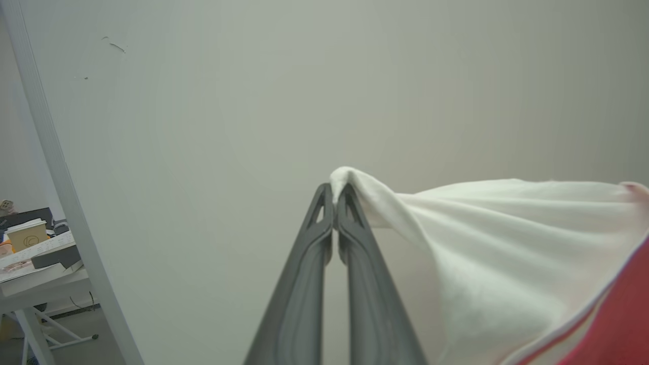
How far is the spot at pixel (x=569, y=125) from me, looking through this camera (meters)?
about 0.369 m
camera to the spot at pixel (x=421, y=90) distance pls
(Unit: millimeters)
about 318 mm
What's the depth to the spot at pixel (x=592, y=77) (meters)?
about 0.372 m
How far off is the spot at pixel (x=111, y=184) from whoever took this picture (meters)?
about 0.246 m
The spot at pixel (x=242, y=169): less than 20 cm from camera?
no
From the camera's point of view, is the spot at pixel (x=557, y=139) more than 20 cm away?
yes
